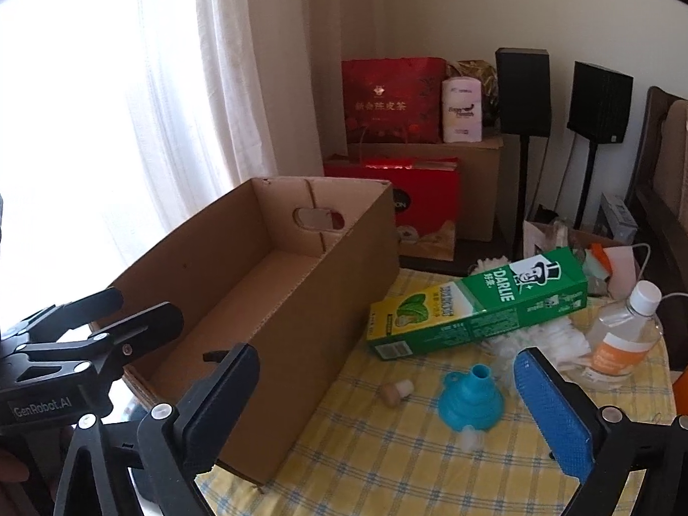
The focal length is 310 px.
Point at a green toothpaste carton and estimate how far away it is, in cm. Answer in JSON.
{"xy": [544, 287], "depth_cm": 26.8}
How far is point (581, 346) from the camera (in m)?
0.251
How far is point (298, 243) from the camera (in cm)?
50.0
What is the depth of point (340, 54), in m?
0.600
